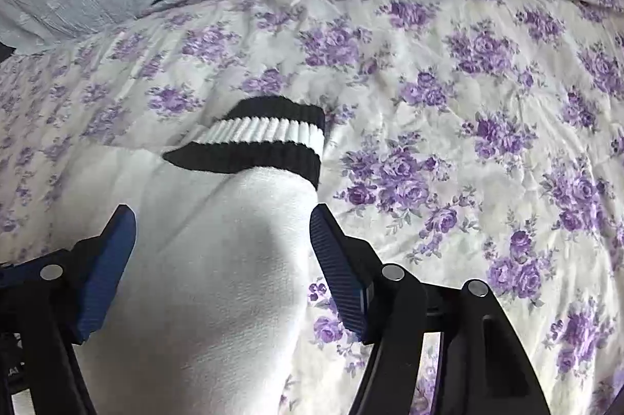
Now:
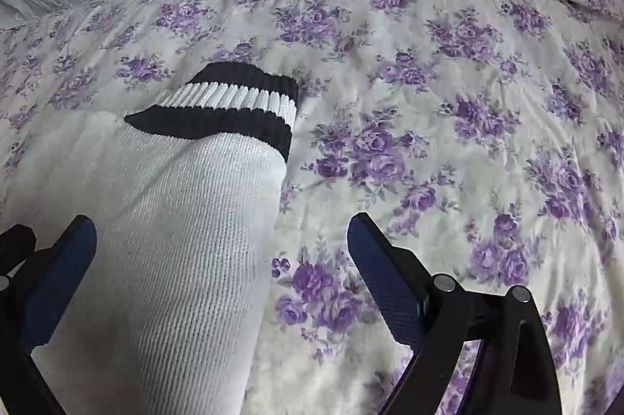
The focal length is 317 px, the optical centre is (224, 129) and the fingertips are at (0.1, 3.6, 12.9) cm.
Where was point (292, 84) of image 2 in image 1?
[319, 112]
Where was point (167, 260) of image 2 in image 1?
[210, 288]
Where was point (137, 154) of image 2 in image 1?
[177, 190]
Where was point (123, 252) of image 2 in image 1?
[170, 283]
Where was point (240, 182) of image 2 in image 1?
[276, 214]
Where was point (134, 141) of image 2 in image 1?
[173, 177]
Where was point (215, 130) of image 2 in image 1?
[250, 164]
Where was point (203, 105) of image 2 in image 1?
[237, 140]
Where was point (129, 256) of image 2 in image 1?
[176, 286]
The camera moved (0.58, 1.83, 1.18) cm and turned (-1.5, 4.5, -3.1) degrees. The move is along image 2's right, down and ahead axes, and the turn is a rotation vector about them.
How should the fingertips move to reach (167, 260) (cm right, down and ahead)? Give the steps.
In image 1: (210, 288)
Lens distortion: too large to triangulate
Depth by eye: about 12.3 cm
Right of the camera: about -2.4 cm
Down from the camera: about 5.5 cm
Offset = (right, down, depth) - fingertips = (-2.4, 5.5, 12.3) - (0.1, 3.6, 12.9) = (-2.5, 1.9, -0.6) cm
Is that point where the fingertips would close? maybe
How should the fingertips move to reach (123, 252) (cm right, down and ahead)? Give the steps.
In image 1: (170, 283)
Lens distortion: too large to triangulate
Depth by eye: about 13.2 cm
Right of the camera: about -4.6 cm
Down from the camera: about 5.7 cm
Offset = (right, down, depth) - fingertips = (-4.6, 5.7, 13.2) - (0.1, 3.6, 12.9) = (-4.7, 2.1, 0.3) cm
Is that point where the fingertips would close? no
